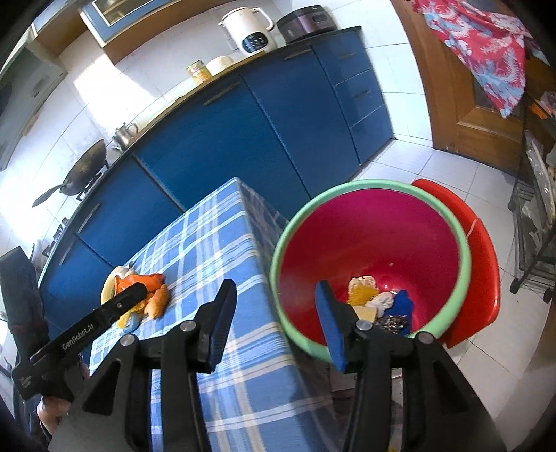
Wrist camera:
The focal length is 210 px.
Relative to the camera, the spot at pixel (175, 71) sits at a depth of 84.1cm.
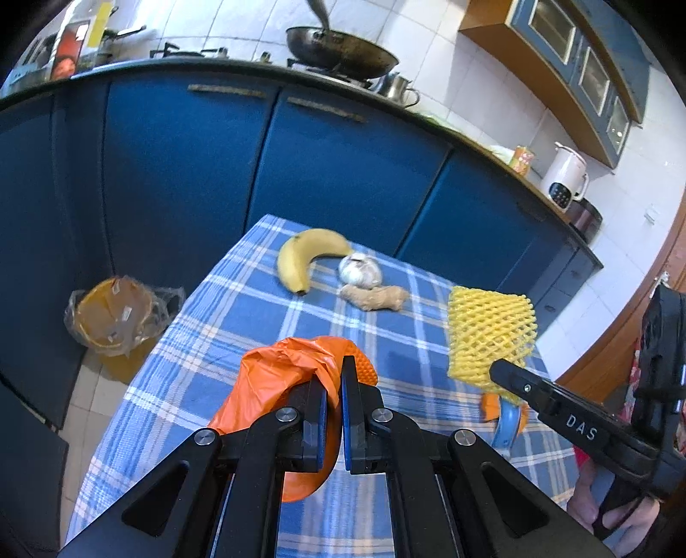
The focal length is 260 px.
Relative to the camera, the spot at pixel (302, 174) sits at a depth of 49.1cm.
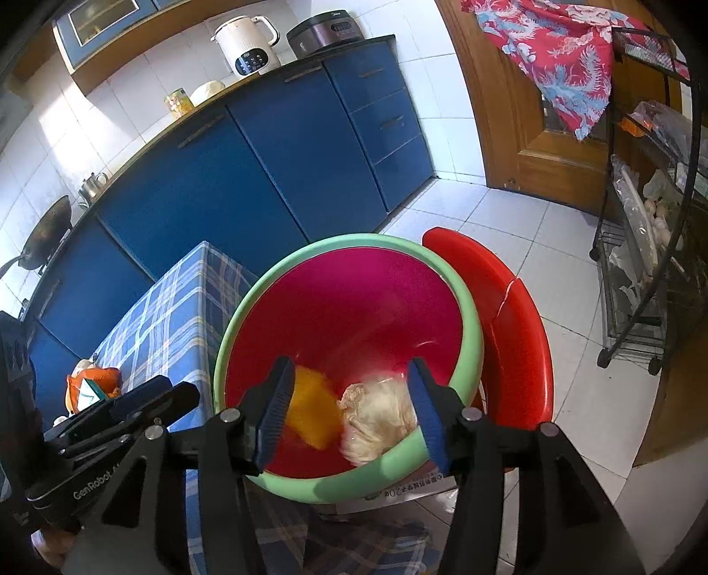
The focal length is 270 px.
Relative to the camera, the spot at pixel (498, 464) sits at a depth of 5.3cm.
